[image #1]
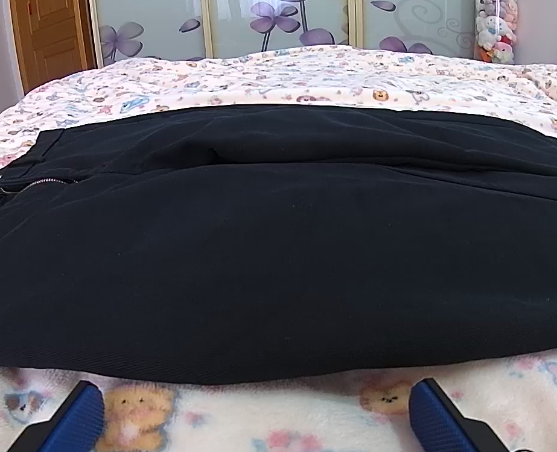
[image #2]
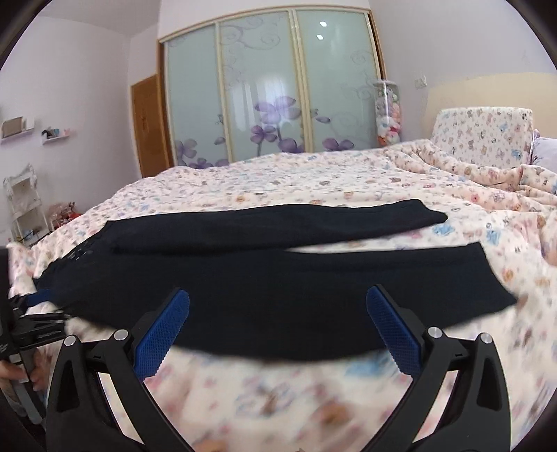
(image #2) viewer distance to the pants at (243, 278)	282 millimeters
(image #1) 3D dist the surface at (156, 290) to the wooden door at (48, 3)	3261 millimeters
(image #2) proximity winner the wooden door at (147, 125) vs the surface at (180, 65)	the surface at (180, 65)
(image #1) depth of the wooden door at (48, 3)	2151 millimeters
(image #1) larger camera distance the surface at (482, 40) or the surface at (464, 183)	the surface at (482, 40)
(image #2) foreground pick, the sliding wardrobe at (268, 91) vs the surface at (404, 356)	the surface at (404, 356)
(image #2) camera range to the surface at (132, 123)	2599 millimeters
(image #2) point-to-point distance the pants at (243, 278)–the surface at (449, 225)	390 millimeters
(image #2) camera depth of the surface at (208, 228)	407 millimeters
